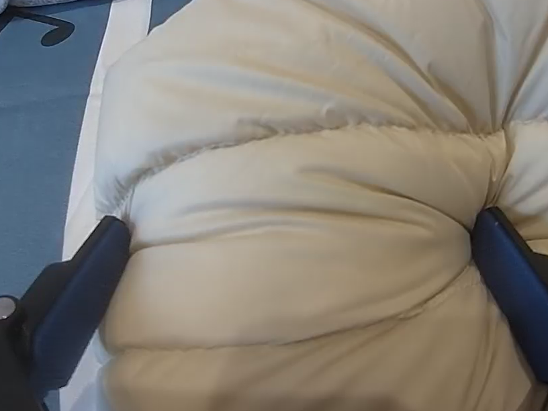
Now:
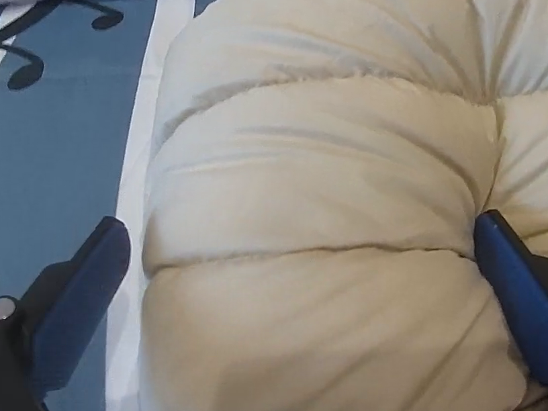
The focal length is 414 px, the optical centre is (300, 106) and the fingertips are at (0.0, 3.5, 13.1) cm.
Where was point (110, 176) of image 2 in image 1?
[57, 209]
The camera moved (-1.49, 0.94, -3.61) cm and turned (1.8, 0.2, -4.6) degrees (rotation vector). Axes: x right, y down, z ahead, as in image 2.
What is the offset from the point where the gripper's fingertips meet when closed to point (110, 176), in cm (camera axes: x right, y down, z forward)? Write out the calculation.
Same point in image 1: (57, 209)
Lens distortion: too large to triangulate
Estimated depth ≈ 17.6 cm
Right of the camera ≈ -8.9 cm
Down from the camera ≈ 3.3 cm
Offset = (right, down, depth) − fingertips = (-8.9, 3.3, 17.6) − (0.0, 3.5, 13.1) = (-8.9, -0.2, 4.5) cm
Would closing now pinch that exact spot? no
